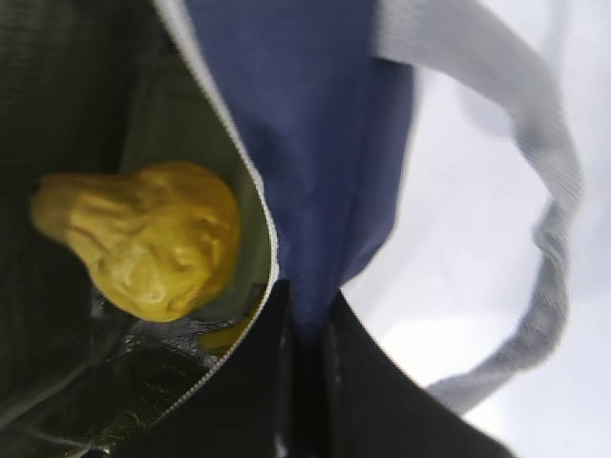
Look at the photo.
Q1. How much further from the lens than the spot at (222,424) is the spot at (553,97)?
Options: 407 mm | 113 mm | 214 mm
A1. 214 mm

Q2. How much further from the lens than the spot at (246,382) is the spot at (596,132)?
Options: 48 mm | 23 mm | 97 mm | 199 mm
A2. 199 mm

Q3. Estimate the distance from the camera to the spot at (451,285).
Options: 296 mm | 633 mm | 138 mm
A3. 296 mm

